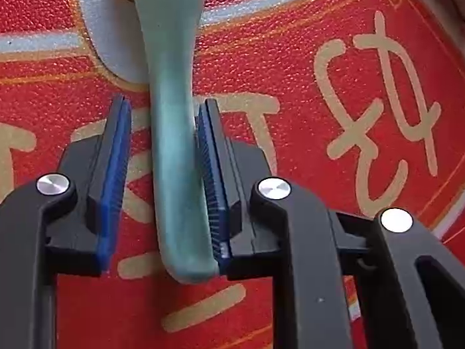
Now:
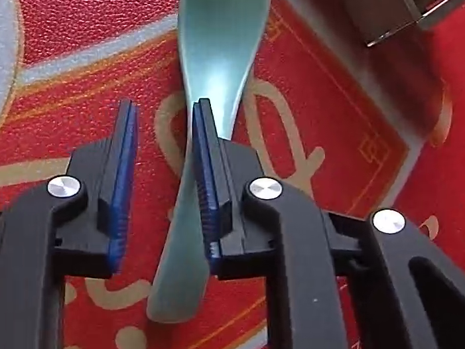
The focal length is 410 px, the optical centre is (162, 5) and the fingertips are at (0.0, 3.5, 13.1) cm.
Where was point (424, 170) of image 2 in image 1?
out of view
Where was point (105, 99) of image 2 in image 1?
[274, 42]
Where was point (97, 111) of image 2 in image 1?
[267, 53]
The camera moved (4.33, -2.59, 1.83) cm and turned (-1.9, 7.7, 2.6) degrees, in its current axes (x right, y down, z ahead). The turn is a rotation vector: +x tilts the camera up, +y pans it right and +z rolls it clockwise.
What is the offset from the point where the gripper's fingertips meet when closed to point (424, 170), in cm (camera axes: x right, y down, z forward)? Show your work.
Match in image 1: out of view, so can't triangulate
Depth ≈ 17.3 cm
Right of the camera ≈ 14.1 cm
Down from the camera ≈ 8.8 cm
Offset = (right, down, depth) - fingertips = (14.1, 8.8, 17.3) - (0.0, 3.5, 13.1) = (14.1, 5.3, 4.2) cm
Between the fingers? no
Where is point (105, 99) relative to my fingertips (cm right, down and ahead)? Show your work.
Match in image 1: (274, 42)
Lens distortion: small
Corrected for the turn = (274, 42) rotated by (1.9, -7.7, -2.6) degrees = (218, 24)
Parallax in x = 218 - 105 = 113 px
Pixels from centre = 218 - 162 = 56 px
Depth = (focal length × move right - pixels from centre × move ahead) / parallax = (410 × 4.33 - 56 × 1.83) / 113 = (1775.3 - 102.48) / 113 = 1672.82 / 113 = 14.8 cm
Right of the camera = (x - centre x) × depth / focal length = (105 - 162) × 14.8 / 410 = -2.1 cm
Down from the camera = (y - centre y) × depth / focal length = (99 - 5) × 14.8 / 410 = 3.4 cm
Offset = (right, down, depth) - fingertips = (-2.1, 3.4, 14.8) - (0.0, 3.5, 13.1) = (-2.1, -0.1, 1.7) cm
Between the fingers? no
